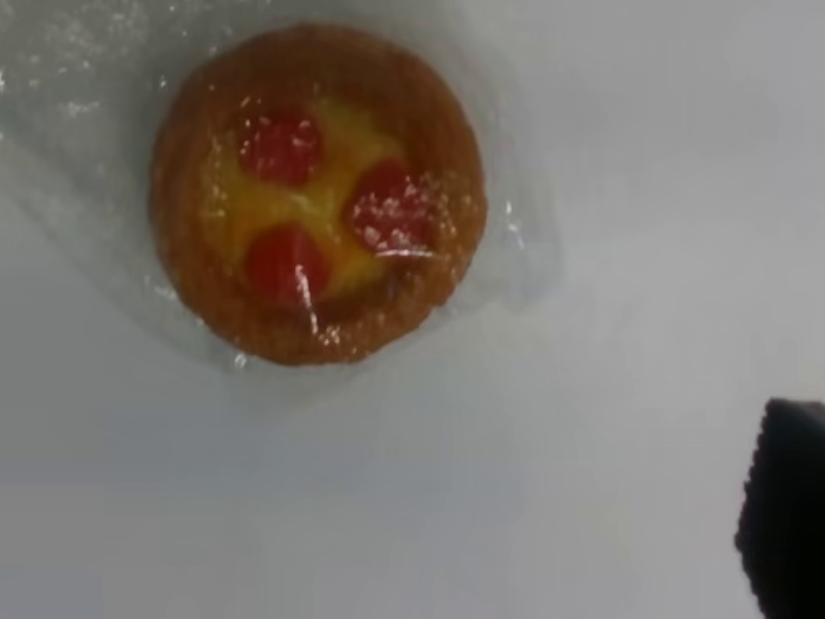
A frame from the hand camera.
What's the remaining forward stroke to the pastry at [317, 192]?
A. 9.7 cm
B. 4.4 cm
A. 9.7 cm
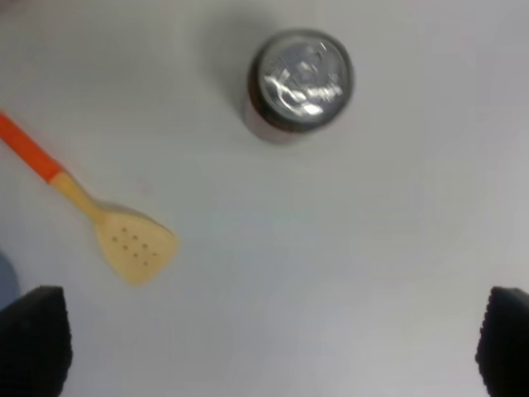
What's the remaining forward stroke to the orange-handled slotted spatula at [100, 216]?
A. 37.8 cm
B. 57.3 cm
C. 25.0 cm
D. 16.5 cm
C. 25.0 cm
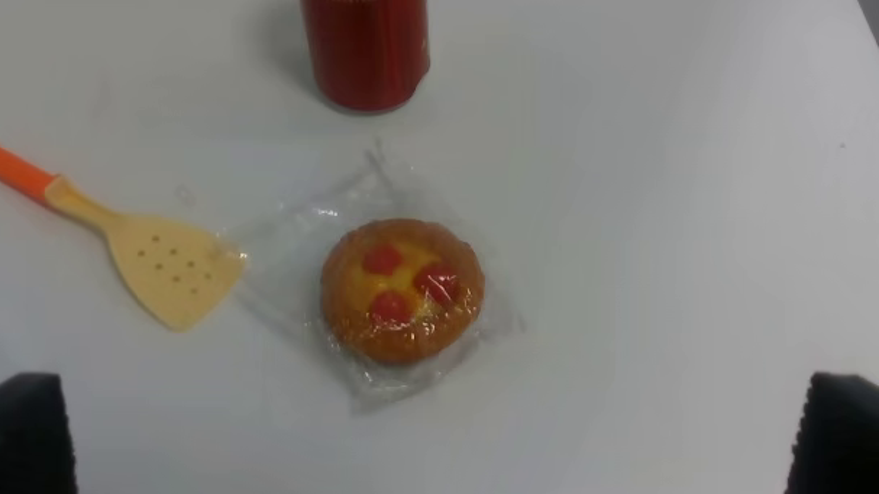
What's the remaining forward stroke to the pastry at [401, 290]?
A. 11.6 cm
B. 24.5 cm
B. 24.5 cm
